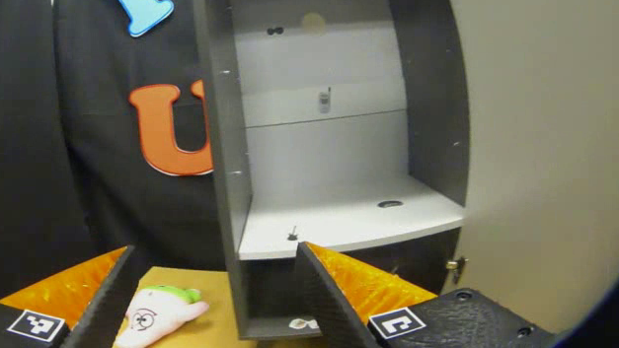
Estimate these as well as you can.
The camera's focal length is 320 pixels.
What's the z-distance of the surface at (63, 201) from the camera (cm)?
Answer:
around 71.3 cm
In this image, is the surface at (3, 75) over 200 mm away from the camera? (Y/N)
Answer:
Y
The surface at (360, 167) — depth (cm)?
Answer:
around 63.4 cm
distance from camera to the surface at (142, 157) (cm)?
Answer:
around 77.7 cm
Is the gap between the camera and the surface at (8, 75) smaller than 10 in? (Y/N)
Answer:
N
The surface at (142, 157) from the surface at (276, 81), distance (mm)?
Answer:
around 470 mm
